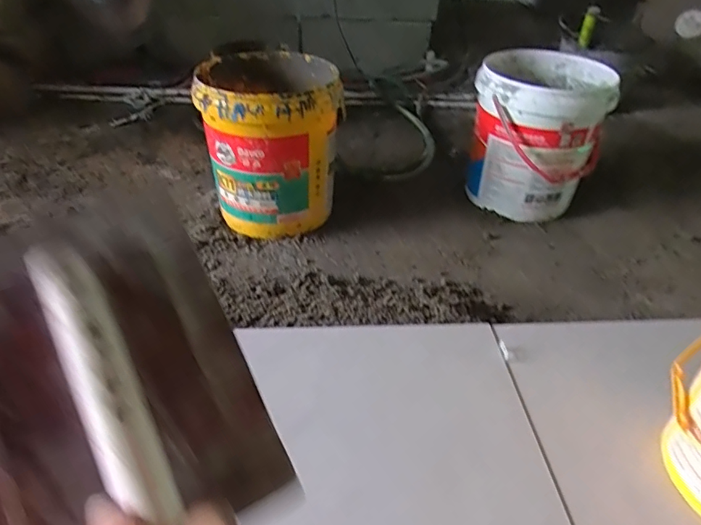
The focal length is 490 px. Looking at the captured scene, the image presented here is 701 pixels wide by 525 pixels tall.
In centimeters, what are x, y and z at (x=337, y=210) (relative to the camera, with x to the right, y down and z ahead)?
(-3.4, -13.3, 126.0)

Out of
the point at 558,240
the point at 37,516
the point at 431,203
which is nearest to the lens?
the point at 37,516

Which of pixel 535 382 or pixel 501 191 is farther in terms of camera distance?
pixel 501 191

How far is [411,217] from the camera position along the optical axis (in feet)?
4.17

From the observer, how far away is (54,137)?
1.48 m

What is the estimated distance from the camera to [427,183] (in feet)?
4.58

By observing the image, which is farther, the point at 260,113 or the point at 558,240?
the point at 558,240

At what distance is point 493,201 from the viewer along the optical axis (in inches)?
49.78

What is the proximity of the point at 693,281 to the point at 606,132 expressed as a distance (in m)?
0.72

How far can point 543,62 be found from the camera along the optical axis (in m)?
1.29

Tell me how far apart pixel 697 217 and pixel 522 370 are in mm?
866

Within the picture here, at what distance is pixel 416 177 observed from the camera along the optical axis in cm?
142.4

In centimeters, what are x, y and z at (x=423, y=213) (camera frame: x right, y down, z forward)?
(18.9, -12.8, 128.6)

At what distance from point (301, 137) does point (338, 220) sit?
0.922 ft

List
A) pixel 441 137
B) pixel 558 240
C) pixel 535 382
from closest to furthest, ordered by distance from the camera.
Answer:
1. pixel 535 382
2. pixel 558 240
3. pixel 441 137

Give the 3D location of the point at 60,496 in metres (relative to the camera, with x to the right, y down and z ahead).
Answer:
(-0.146, 0.118, 0.249)

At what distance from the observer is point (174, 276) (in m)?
0.32

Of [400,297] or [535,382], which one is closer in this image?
[535,382]

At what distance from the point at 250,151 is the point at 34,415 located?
0.84 m

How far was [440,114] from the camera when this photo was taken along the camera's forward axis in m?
1.79

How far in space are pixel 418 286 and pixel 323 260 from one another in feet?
0.75

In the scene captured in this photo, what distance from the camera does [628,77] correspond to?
172.4 centimetres

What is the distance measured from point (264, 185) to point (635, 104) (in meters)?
1.50
